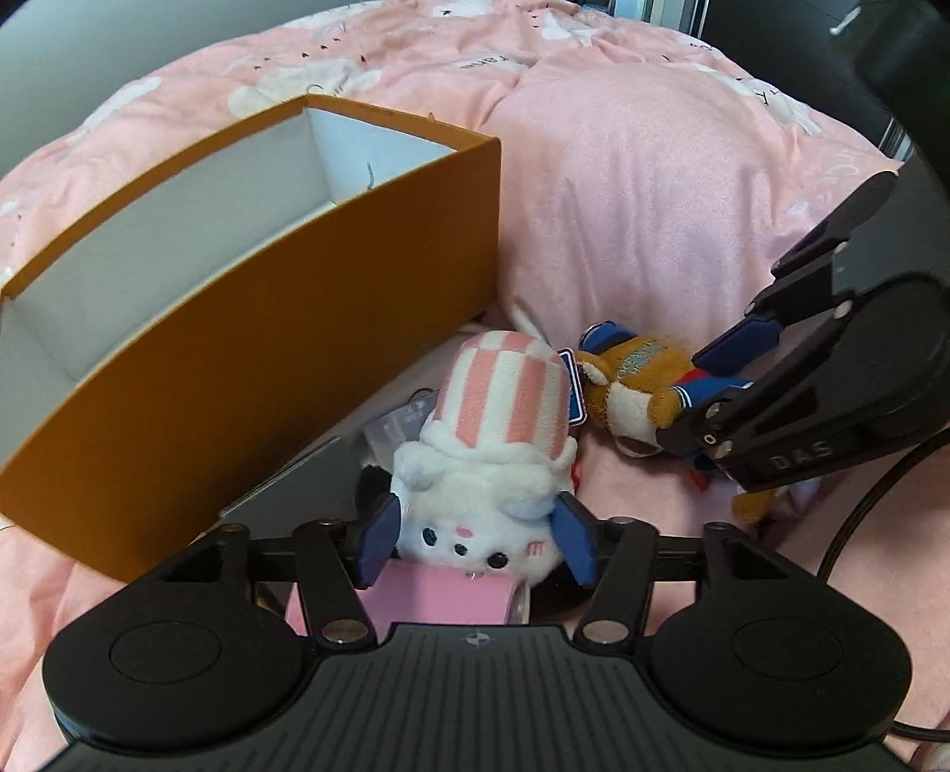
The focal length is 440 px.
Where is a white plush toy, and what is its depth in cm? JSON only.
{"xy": [480, 481], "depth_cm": 13.9}
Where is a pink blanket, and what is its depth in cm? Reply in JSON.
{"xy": [658, 175], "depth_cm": 20.6}
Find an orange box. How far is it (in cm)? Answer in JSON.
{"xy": [225, 306], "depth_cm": 15.2}
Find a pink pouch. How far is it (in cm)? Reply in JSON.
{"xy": [407, 591], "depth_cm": 13.2}
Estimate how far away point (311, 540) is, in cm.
9.0
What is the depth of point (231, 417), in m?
0.183
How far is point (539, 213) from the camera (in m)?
0.244
